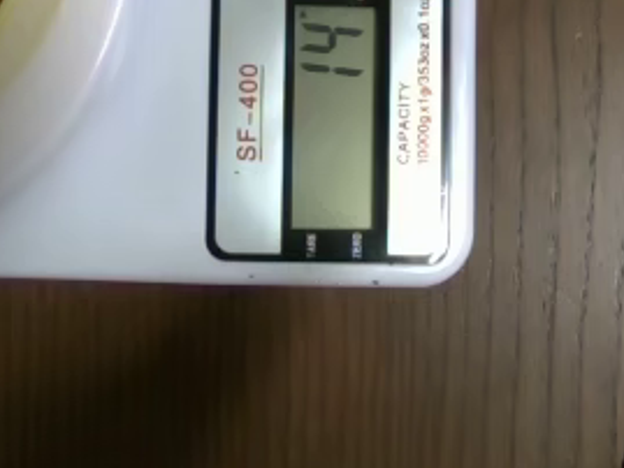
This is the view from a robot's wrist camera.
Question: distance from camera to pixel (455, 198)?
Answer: about 17.6 cm

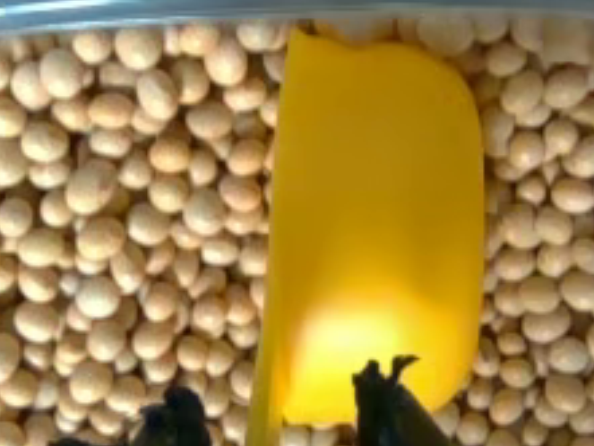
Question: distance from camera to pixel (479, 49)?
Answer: about 13.5 cm

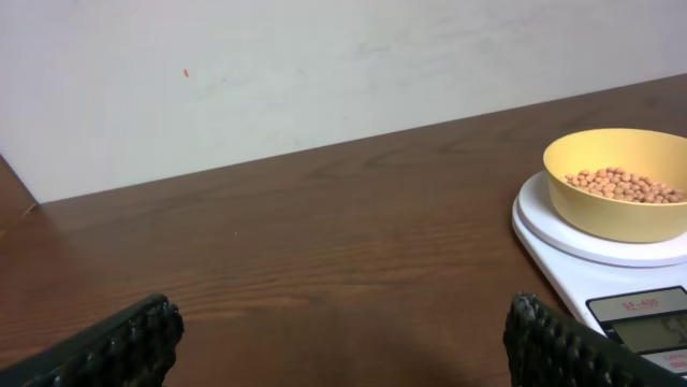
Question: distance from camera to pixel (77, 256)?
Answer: about 45.2 cm

